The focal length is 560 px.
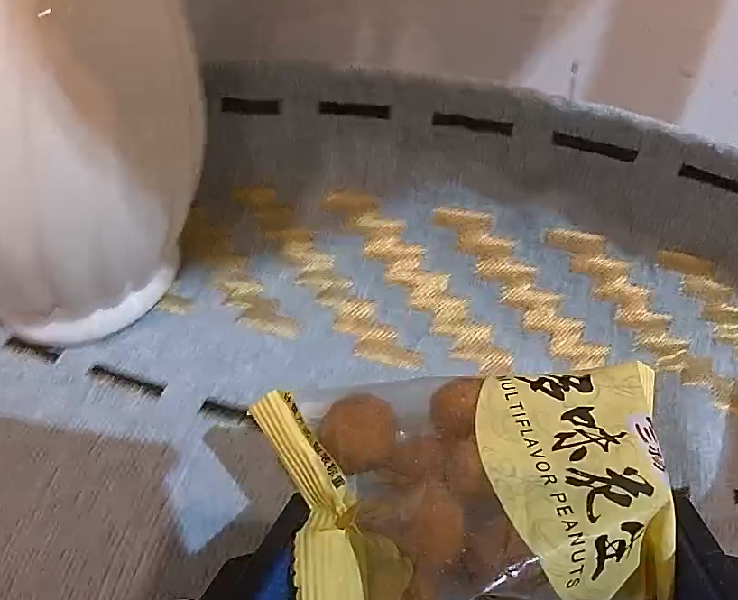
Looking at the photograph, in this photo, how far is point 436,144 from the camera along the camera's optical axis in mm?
177

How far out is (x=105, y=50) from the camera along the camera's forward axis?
0.115 m

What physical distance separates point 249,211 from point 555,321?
118 millimetres

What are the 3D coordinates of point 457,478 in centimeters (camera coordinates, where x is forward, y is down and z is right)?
(9.8, 3.3, 1.6)

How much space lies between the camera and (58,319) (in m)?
0.156

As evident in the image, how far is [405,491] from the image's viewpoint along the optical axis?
10.1cm

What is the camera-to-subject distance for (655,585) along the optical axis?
0.082 m

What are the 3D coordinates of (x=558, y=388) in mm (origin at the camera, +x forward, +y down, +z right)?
(110, 18, 39)

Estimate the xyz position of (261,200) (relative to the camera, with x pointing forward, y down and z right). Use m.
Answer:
(0.204, -0.037, -0.041)

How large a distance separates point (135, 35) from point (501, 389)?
12.4cm

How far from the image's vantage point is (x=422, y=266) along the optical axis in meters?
0.191

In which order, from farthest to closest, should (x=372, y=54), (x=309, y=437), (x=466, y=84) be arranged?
(x=372, y=54), (x=466, y=84), (x=309, y=437)

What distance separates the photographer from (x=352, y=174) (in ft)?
0.638

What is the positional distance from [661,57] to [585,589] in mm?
198

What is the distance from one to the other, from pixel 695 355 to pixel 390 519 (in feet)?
0.425

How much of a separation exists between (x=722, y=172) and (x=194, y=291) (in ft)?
0.577

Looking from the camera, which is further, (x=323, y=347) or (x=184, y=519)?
(x=323, y=347)

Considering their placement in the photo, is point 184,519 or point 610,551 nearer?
point 610,551

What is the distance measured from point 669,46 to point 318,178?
14.6 centimetres

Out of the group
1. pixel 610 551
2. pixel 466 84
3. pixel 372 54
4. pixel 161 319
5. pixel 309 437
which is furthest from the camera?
pixel 372 54

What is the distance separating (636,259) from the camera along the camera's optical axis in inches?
6.76

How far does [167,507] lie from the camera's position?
130mm
